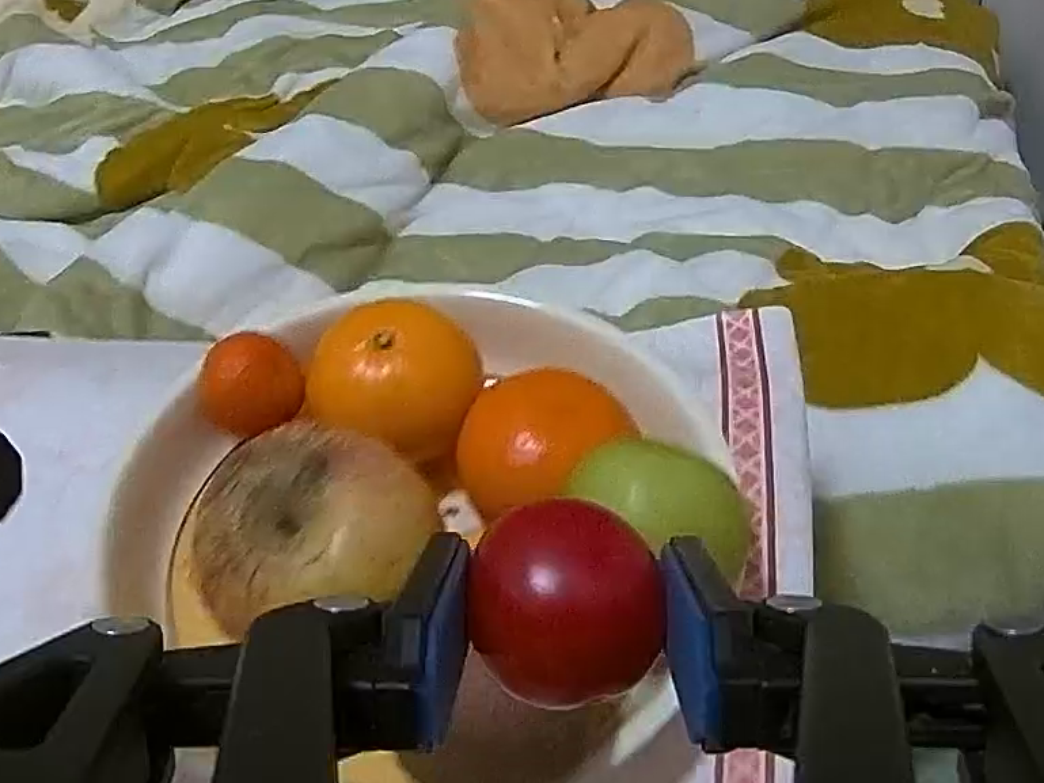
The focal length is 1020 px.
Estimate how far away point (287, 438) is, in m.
0.273
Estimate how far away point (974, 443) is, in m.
0.464
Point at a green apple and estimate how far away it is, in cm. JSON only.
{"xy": [668, 491], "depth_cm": 25.2}
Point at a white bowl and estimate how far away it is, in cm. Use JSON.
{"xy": [517, 333], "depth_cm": 36.0}
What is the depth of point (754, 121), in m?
0.822
